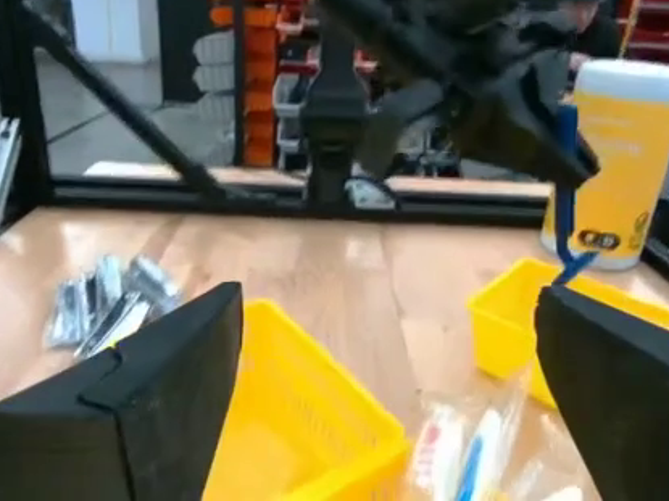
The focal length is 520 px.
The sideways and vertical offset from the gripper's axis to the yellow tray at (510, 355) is 4.5 inches right and 6.7 inches down.
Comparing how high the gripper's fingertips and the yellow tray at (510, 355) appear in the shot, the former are higher.
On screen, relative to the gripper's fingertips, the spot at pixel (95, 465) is lower.
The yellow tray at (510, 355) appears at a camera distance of 14.7 inches.
